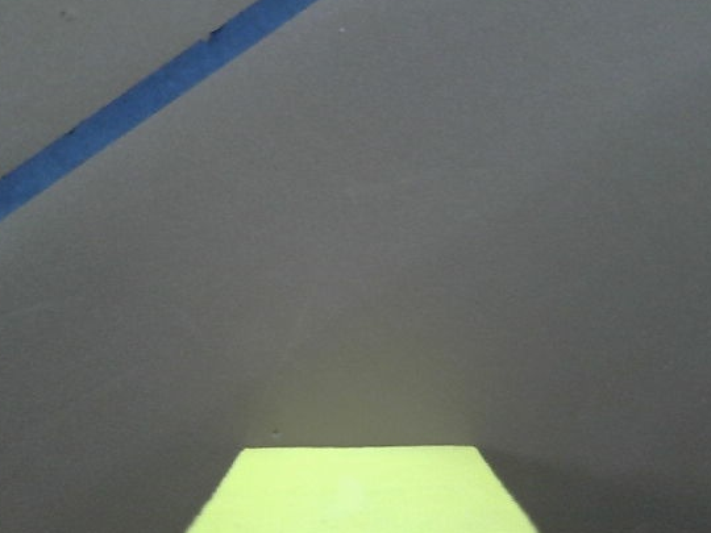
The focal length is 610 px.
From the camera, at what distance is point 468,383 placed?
16.5cm

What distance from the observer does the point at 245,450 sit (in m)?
0.160

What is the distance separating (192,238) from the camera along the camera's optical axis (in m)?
0.167

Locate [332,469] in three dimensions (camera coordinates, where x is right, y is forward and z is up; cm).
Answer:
(-0.5, 14.0, -4.7)

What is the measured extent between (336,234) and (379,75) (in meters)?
0.046

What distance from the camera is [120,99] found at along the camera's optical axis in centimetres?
16.9

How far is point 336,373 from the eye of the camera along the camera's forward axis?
0.540ft

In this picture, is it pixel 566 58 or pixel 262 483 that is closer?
pixel 262 483

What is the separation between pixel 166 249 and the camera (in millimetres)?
167

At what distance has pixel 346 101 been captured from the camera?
169 millimetres

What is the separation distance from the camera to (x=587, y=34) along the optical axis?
0.169 metres

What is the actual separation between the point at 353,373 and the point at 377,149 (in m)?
0.061

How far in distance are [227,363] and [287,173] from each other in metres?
0.055

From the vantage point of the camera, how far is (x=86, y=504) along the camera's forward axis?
163mm

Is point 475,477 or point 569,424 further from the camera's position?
point 569,424

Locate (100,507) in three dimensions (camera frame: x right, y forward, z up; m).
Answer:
(-0.069, 0.163, -0.065)

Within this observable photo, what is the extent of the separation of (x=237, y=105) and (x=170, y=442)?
0.308 ft

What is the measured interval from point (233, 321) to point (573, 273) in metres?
0.092

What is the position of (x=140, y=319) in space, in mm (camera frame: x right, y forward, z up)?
(-59, 166, -14)

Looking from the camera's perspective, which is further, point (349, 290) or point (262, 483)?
point (349, 290)

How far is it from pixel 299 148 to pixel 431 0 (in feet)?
0.180
